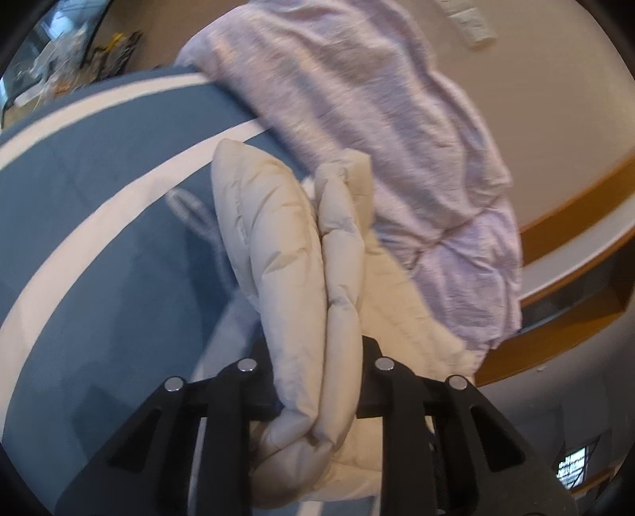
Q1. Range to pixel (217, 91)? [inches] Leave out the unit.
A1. 11.8

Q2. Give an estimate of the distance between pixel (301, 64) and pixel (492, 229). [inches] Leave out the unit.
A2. 21.2

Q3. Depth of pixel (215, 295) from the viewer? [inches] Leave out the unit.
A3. 7.4

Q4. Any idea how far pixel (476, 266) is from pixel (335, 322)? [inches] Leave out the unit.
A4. 22.7

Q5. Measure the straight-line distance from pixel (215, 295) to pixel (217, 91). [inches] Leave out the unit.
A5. 12.9

